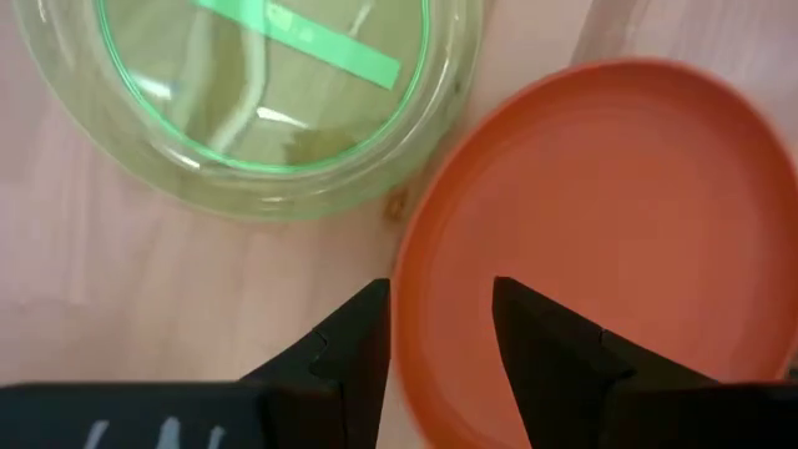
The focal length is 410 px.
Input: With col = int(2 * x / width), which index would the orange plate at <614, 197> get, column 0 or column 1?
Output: column 1
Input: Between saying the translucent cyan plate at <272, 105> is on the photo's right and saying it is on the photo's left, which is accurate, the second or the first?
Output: the second
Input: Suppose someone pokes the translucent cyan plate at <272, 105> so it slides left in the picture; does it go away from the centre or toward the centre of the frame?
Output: away from the centre
